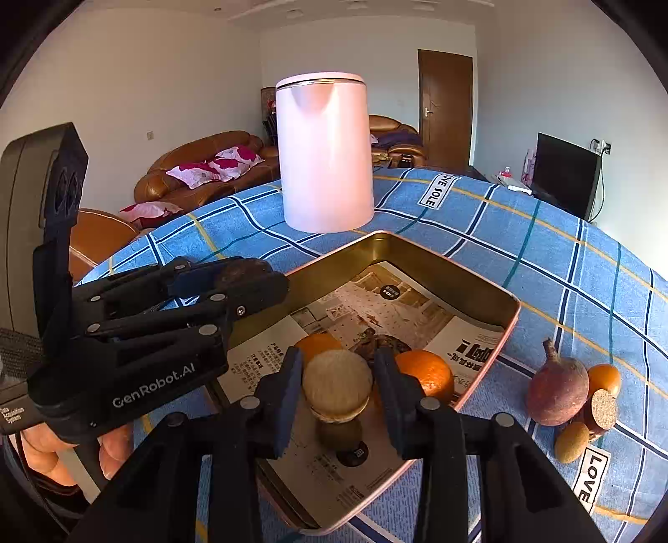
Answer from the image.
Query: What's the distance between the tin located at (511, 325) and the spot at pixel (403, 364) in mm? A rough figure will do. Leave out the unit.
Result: 79
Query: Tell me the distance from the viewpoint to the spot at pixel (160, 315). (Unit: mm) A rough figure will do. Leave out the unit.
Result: 85
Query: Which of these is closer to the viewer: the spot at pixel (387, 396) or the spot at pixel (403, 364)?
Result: spot at pixel (387, 396)
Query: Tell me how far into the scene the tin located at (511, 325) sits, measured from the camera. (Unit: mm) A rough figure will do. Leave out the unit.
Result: 136
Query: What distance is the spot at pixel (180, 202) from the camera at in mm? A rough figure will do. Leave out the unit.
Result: 1593
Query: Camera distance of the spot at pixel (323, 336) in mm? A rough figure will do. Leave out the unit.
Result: 161
